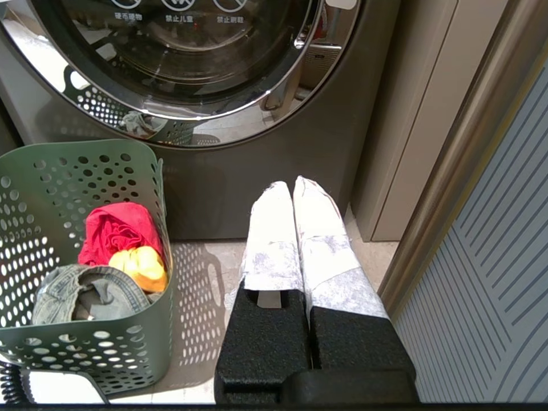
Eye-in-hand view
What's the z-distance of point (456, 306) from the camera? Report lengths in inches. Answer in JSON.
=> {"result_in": 15.4}
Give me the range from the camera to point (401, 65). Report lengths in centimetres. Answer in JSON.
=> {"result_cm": 64.6}
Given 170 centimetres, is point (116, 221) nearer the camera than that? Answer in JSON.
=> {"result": true}
